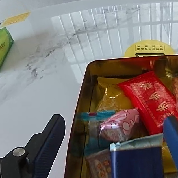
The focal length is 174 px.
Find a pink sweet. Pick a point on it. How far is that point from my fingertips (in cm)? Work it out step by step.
Where the fingertips would meet: at (112, 116), depth ≈ 13.1 cm
Pink sweet: at (121, 124), depth ≈ 17.8 cm
Forward = object depth - fingertip depth = 17.8 - 13.1 = 4.7 cm
Right of the fingertips ≈ 0.9 cm
Down from the fingertips ≈ 2.2 cm
Distance = √(forward² + right² + down²) = √(4.7² + 0.9² + 2.2²) = 5.3 cm
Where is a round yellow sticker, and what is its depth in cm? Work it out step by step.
Pixel: (149, 49)
Opposite edges: (126, 49), (171, 46)
Size in the image = √((171 - 126)² + (49 - 46)²) = 45 px
Actual size ≈ 9.1 cm
Distance = focal length · actual size / size in the image = 174 · 9.1 / 45 = 35.2 cm
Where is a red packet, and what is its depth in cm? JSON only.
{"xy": [155, 103], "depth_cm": 21.1}
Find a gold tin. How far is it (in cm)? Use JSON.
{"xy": [81, 106], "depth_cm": 21.5}
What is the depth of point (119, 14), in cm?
45.4
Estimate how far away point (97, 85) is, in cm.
26.6
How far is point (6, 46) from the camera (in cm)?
40.4
